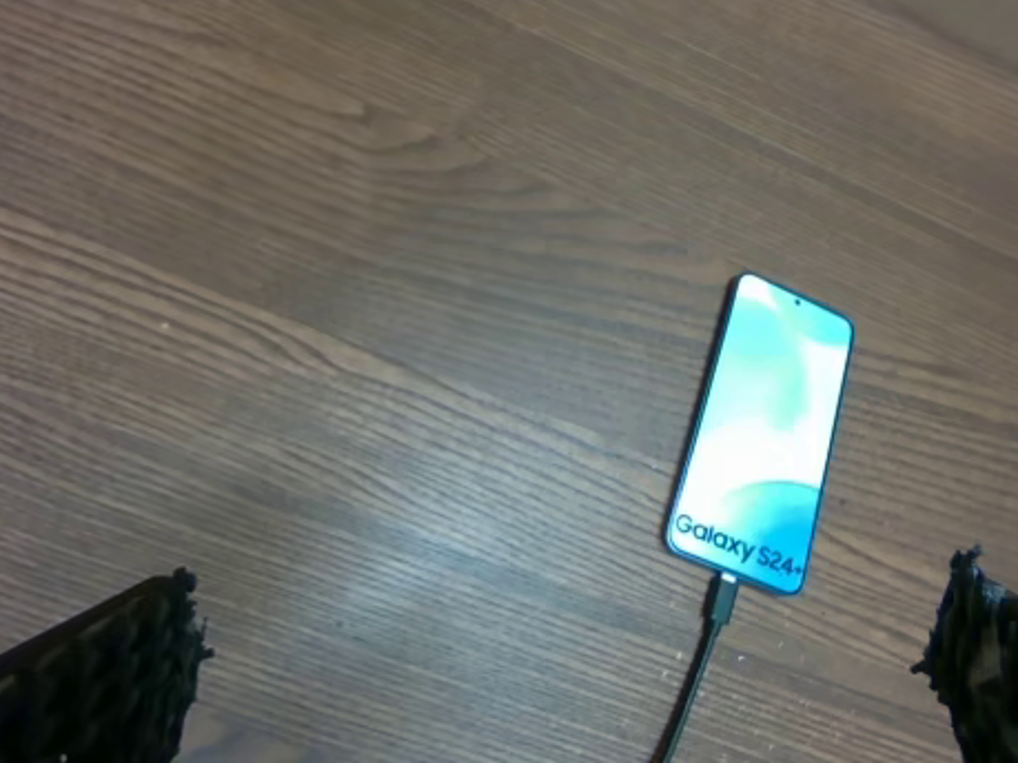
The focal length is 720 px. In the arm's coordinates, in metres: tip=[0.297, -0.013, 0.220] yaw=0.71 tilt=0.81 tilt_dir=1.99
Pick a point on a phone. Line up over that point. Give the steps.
Phone: at (750, 489)
Going straight down, the gripper lands at: (387, 604)
Error right in the image ≈ 0.172 m
Error up in the image ≈ 0.056 m
Image right, in the arm's axes = (cos(yaw), sin(yaw)) = (cos(0.71), sin(0.71)) = (0.758, 0.652)
Image up, in the arm's axes = (-sin(yaw), cos(yaw)) = (-0.652, 0.758)
Move = error right × image right + error up × image up = 0.172 × (0.758, 0.652) + 0.056 × (-0.652, 0.758) = (0.094, 0.155) m
New position = tip + move = (0.297, -0.013) + (0.094, 0.155) = (0.391, 0.142) m
Distance to move = √(0.094² + 0.155²) = 0.181 m
Lined up before moving (within 0.02 m)? 0.181 ≥ 0.02, so no
